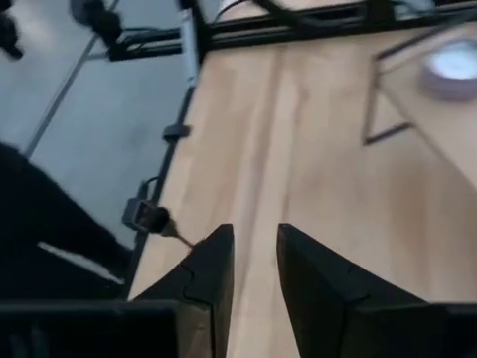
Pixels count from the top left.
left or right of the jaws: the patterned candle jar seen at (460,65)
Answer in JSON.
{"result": "right"}
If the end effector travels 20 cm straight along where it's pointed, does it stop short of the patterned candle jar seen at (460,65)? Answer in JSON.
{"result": true}
